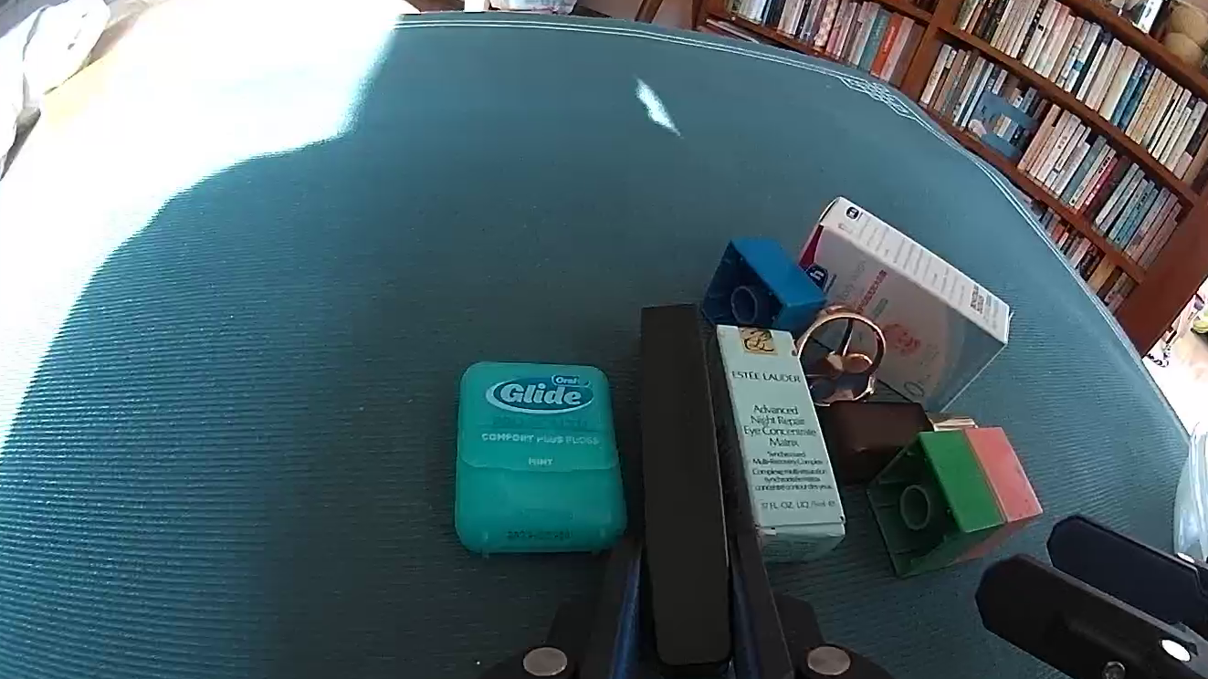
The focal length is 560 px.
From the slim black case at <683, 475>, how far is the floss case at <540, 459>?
About 35 millimetres
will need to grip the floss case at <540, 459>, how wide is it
About 41 millimetres
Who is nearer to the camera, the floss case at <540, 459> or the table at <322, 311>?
The floss case
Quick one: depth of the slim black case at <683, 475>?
About 130 millimetres
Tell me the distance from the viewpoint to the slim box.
About 146 millimetres
